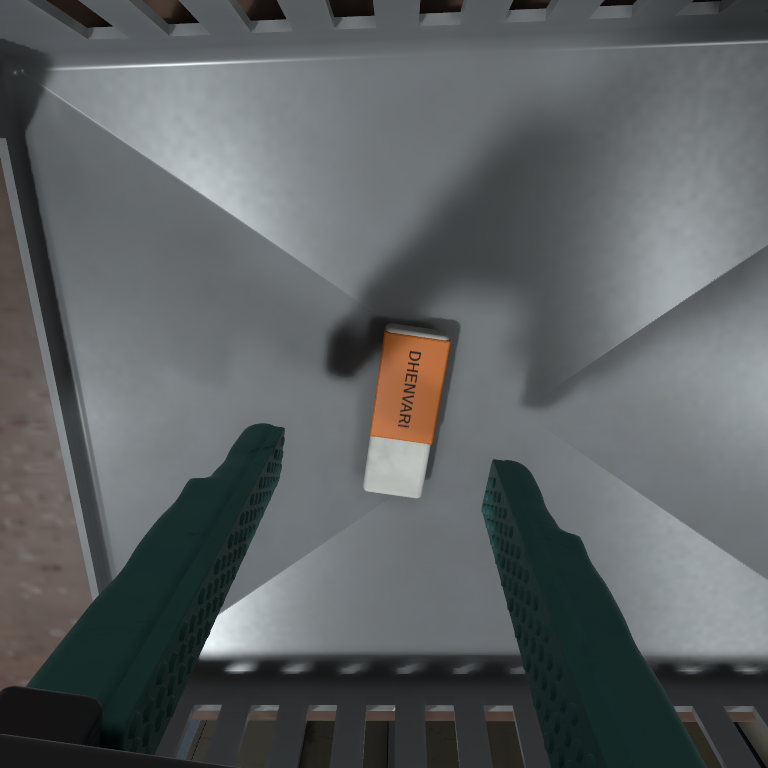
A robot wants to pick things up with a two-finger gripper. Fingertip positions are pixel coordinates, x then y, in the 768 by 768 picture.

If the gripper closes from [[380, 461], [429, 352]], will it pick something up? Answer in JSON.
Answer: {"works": false, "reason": "too_narrow"}

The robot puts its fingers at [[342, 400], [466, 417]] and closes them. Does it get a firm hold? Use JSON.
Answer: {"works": true}

